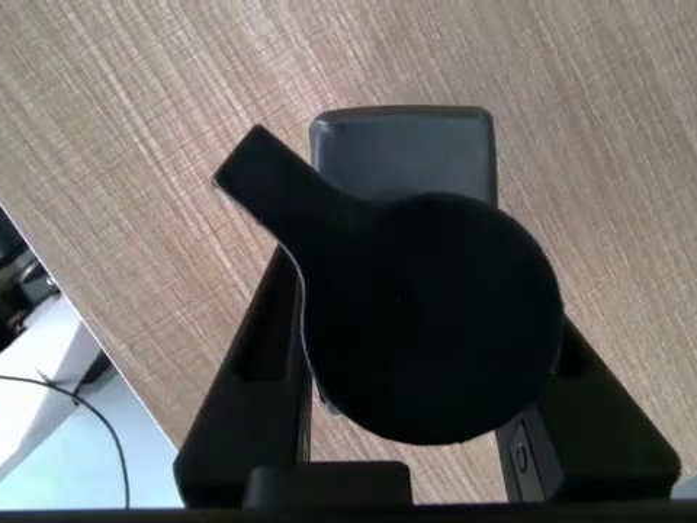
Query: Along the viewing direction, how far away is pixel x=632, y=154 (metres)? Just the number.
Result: 0.196
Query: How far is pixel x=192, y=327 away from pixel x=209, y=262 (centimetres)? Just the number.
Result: 2.8
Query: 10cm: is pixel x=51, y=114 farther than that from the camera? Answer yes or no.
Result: Yes
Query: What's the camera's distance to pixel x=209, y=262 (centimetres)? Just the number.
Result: 19.3
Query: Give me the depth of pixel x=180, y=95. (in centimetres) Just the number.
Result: 18.4
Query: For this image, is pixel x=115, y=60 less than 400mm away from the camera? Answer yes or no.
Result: Yes
